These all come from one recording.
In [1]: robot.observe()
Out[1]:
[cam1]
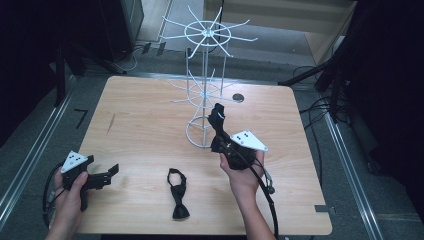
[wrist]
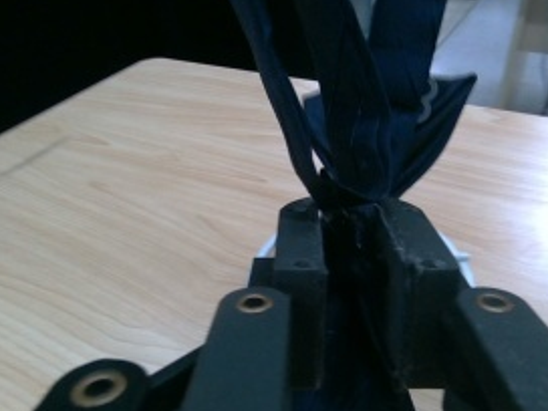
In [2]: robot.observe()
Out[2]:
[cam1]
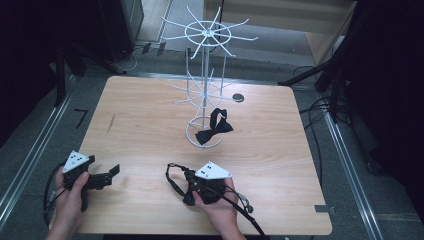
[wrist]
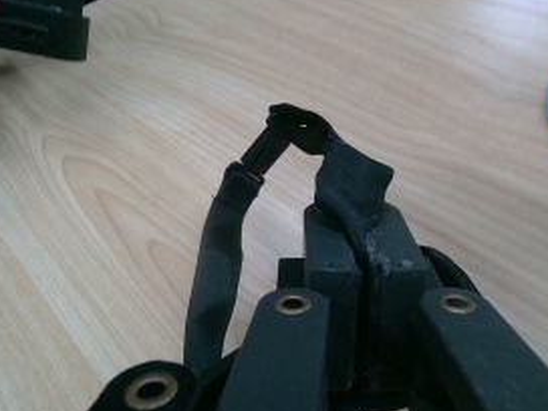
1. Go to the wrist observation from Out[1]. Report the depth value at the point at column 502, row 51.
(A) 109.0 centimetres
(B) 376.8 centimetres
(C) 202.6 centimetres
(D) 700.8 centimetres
(C) 202.6 centimetres
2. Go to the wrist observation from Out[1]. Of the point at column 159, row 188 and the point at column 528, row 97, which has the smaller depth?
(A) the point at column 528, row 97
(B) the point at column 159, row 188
(B) the point at column 159, row 188
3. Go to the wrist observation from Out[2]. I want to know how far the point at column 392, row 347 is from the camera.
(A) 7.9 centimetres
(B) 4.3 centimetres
(A) 7.9 centimetres
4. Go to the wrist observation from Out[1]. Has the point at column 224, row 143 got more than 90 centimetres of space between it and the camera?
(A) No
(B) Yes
(A) No
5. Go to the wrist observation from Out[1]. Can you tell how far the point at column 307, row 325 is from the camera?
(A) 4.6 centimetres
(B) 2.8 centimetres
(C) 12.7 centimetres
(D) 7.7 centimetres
(D) 7.7 centimetres
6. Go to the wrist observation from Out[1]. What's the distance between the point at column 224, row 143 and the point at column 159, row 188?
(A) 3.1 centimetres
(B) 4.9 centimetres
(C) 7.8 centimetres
(C) 7.8 centimetres
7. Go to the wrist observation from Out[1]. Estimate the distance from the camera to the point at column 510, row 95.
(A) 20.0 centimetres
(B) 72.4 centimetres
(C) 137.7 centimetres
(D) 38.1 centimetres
(C) 137.7 centimetres
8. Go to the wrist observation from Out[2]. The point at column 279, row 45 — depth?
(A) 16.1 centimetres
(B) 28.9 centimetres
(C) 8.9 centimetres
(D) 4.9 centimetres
(B) 28.9 centimetres
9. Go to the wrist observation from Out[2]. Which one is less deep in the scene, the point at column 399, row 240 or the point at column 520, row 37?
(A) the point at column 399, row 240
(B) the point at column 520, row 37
(A) the point at column 399, row 240
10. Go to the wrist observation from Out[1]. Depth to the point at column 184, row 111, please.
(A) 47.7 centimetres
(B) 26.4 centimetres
(A) 47.7 centimetres
